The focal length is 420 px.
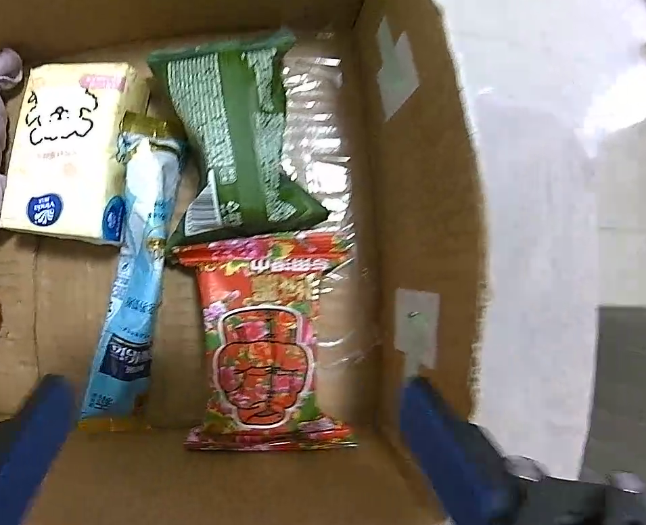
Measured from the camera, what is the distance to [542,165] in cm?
25.0

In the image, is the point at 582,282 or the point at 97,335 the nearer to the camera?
the point at 97,335

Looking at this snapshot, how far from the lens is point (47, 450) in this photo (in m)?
0.08

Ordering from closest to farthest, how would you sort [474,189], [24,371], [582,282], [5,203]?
[474,189], [5,203], [24,371], [582,282]

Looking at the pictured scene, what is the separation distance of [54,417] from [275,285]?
0.12 metres

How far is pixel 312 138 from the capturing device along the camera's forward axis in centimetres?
21.7

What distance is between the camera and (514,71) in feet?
0.83

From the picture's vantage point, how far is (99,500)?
12.8cm

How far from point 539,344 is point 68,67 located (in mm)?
312

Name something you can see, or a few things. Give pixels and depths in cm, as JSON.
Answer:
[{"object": "long blue packet", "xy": [140, 277], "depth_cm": 17.9}, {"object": "green packet", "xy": [244, 141], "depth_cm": 16.4}, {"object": "red packet", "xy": [264, 344], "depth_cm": 18.5}, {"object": "yellow tissue pack", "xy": [68, 155], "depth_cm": 15.8}, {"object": "open cardboard box", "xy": [427, 181], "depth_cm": 15.9}]

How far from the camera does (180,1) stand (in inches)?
7.06

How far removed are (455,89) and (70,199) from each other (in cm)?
16.3

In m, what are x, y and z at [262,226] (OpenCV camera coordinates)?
(-0.025, -0.015, 0.174)

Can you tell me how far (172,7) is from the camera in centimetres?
18.4

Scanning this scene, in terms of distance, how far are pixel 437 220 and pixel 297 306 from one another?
72 millimetres

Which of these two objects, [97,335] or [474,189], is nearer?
[474,189]

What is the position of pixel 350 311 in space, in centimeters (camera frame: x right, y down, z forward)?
(1.5, 2.5, 21.7)

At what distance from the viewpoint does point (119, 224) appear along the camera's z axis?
0.17m
